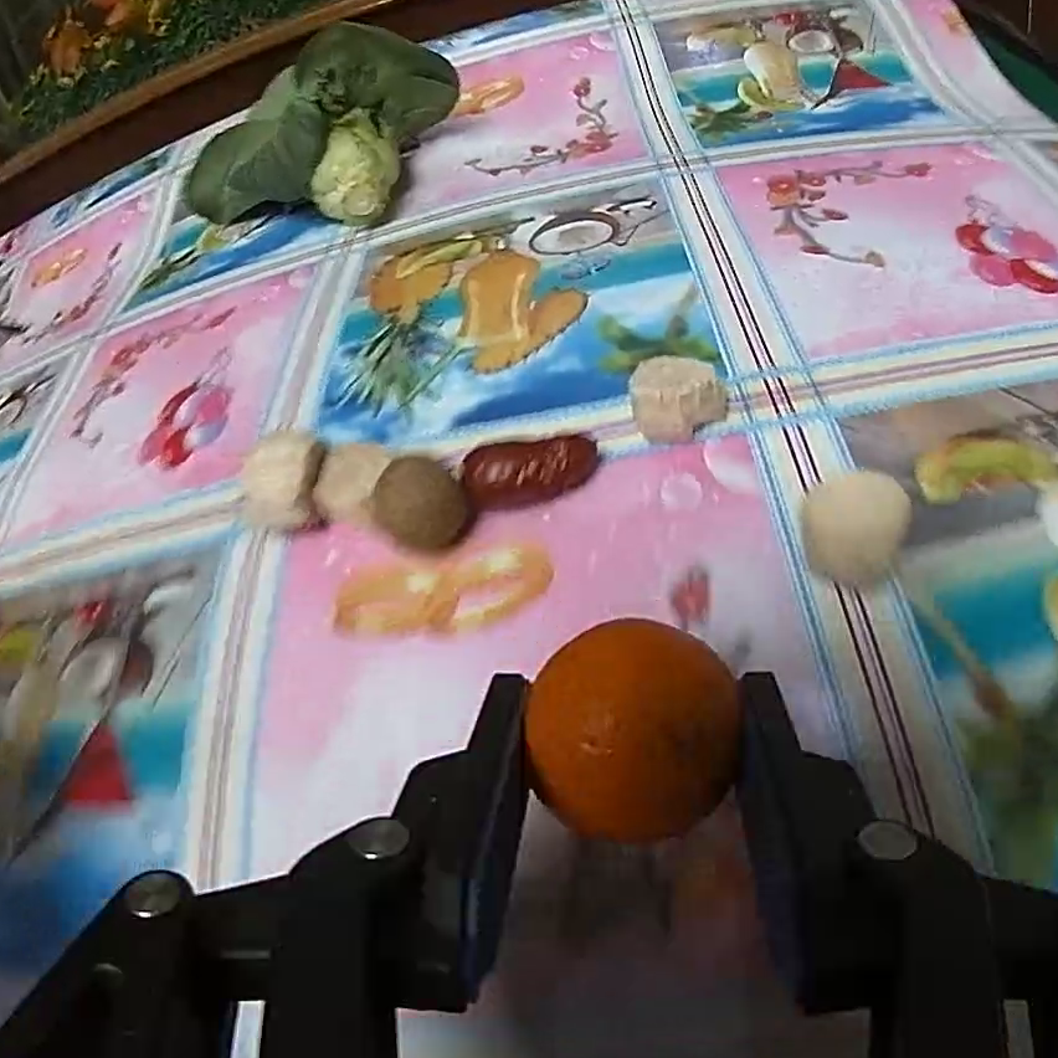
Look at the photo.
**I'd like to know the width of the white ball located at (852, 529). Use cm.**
2.2

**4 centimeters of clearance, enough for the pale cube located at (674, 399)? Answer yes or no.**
yes

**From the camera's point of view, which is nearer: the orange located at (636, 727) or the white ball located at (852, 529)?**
orange

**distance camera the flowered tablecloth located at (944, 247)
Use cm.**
21.9

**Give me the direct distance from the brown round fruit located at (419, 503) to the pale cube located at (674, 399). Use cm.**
6.2

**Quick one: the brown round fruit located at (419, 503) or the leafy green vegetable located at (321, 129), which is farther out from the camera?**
leafy green vegetable

